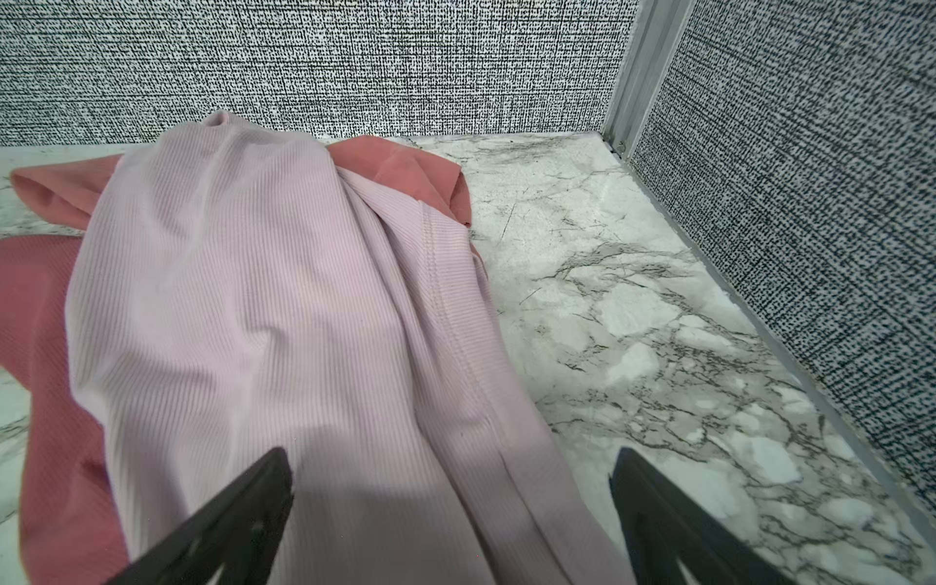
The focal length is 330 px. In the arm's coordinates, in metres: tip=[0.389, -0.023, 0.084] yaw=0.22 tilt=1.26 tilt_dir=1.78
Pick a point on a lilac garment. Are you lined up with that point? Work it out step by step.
Lilac garment: at (278, 307)
Where the gripper would land, going straight down: (451, 481)
Offset right in the picture ≈ -0.074 m
Offset up in the picture ≈ 0.063 m
Picture right, in the arm's axes = (cos(yaw), sin(yaw)) = (cos(0.22), sin(0.22)) = (0.976, 0.218)
Picture up, in the arm's axes = (-sin(yaw), cos(yaw)) = (-0.218, 0.976)
Move = offset right × picture right + offset up × picture up = -0.074 × (0.976, 0.218) + 0.063 × (-0.218, 0.976) = (-0.086, 0.045) m
Target = tip + move = (0.389, -0.023) + (-0.086, 0.045) = (0.303, 0.022) m
Length of the move = √((-0.086)² + 0.045²) = 0.097 m
Lined up (within 0.02 m)? 0.097 ≥ 0.02, so no
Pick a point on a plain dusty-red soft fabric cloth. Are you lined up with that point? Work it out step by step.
Plain dusty-red soft fabric cloth: at (417, 175)
Where the gripper would land, going straight down: (451, 481)
Offset right in the picture ≈ -0.024 m
Offset up in the picture ≈ 0.188 m
Picture right, in the arm's axes = (cos(yaw), sin(yaw)) = (cos(0.22), sin(0.22)) = (0.976, 0.218)
Picture up, in the arm's axes = (-sin(yaw), cos(yaw)) = (-0.218, 0.976)
Move = offset right × picture right + offset up × picture up = -0.024 × (0.976, 0.218) + 0.188 × (-0.218, 0.976) = (-0.064, 0.178) m
Target = tip + move = (0.389, -0.023) + (-0.064, 0.178) = (0.325, 0.155) m
Length of the move = √((-0.064)² + 0.178²) = 0.189 m
Lined up (within 0.02 m)? 0.189 ≥ 0.02, so no
